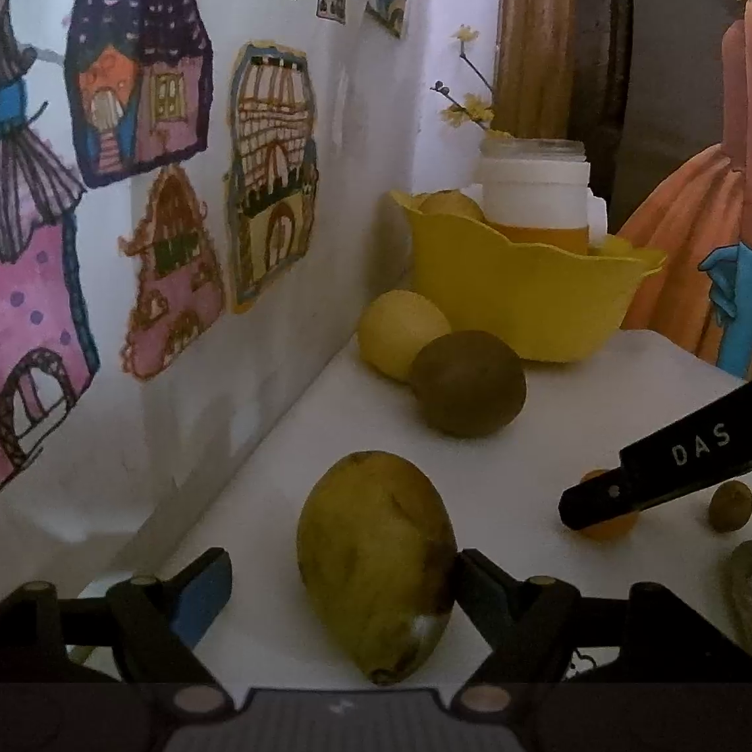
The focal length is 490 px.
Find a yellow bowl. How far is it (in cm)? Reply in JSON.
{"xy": [555, 304], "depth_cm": 27.8}
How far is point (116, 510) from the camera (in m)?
0.125
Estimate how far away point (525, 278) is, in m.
0.270
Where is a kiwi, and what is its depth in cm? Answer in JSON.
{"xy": [467, 378], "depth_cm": 23.5}
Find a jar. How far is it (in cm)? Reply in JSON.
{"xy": [537, 182], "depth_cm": 26.8}
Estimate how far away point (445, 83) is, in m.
0.327
